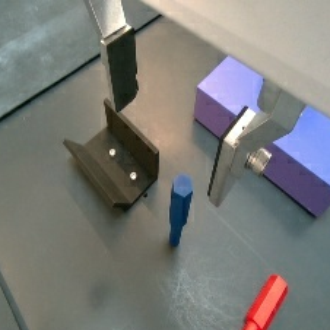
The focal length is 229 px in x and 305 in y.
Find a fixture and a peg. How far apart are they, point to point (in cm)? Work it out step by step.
Fixture: pixel (116, 161), depth ~ 36.6 cm
Peg: pixel (180, 210), depth ~ 24.6 cm
Gap in the image plane ~ 10.3 cm
Depth gap = 36.6 - 24.6 = 12.0 cm
Distance = sqrt(gap in the image plane**2 + depth gap**2) = sqrt(10.3**2 + 12.0**2) = 15.8 cm
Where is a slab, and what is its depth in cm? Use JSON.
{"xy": [314, 154], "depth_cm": 31.3}
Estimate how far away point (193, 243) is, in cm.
31.4
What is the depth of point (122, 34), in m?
0.15
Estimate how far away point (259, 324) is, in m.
0.25
